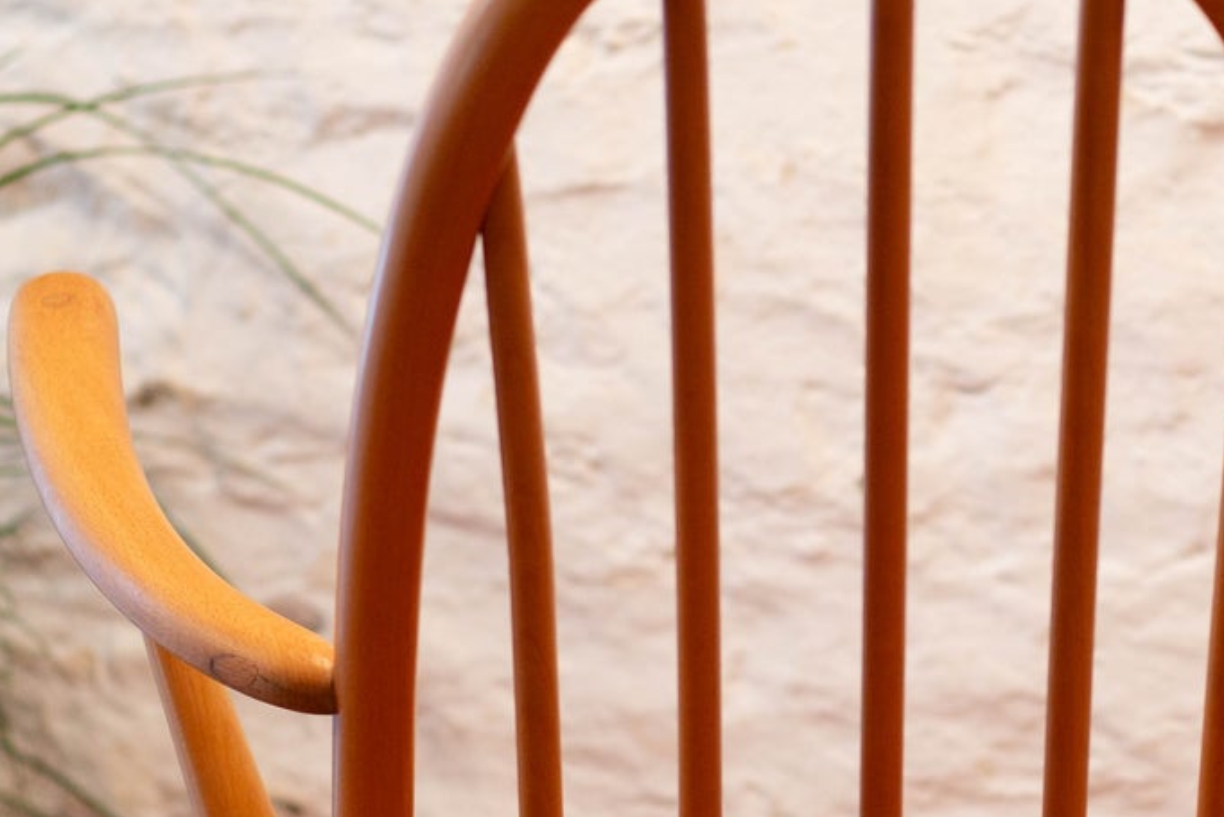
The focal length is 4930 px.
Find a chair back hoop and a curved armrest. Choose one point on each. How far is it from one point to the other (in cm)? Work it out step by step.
Chair back hoop: pixel (489, 205), depth ≈ 171.0 cm
Curved armrest: pixel (130, 510), depth ≈ 192.5 cm
Offset in the image plane ≈ 18.4 cm
Depth offset = 192.5 - 171.0 = 21.5 cm
Total distance = √(offset in the image plane² + depth offset²) = √(18.4² + 21.5²) = 28.3 cm
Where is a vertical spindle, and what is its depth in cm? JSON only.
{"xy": [887, 604], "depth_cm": 172.6}
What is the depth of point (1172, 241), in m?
2.563
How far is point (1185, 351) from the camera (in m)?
2.573
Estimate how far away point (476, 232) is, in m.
1.732
